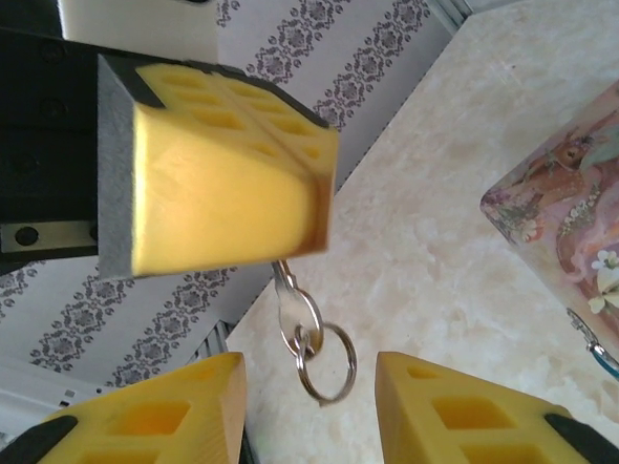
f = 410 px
the pink illustrated tin located at <582, 202> left/right of gripper = right
gripper advance needed to reach the pink illustrated tin located at <582, 202> (millimeters) = 158
